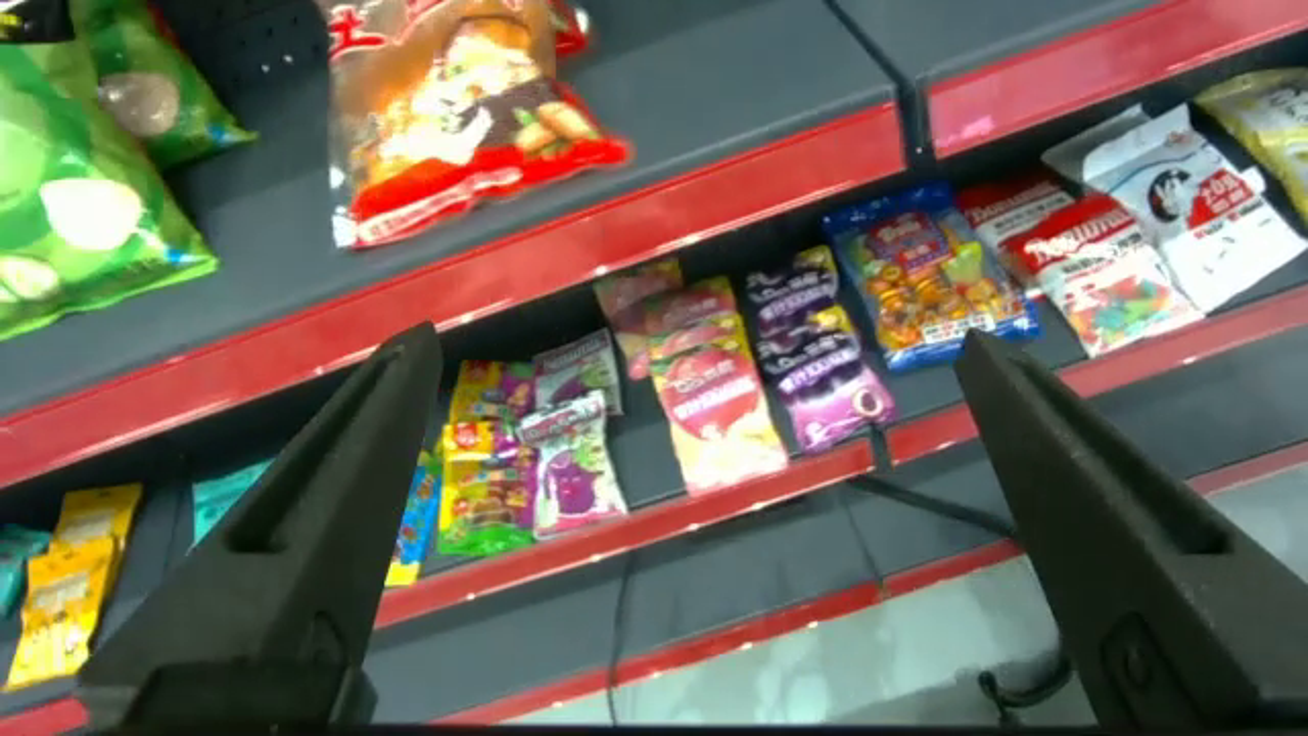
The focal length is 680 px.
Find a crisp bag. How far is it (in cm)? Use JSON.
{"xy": [460, 129], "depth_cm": 38.4}
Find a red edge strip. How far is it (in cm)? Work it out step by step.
Pixel: (843, 154)
Opposite edges: (436, 264), (457, 324)
Size in the image = √((457 - 436)² + (324 - 264)²) = 64 px
Physical size ≈ 3.7 cm
Depth = focal length · physical size / size in the image = 680 · 3.7 / 64 = 39.3 cm
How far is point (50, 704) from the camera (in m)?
0.775
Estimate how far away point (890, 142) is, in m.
0.382
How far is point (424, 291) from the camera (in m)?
0.394
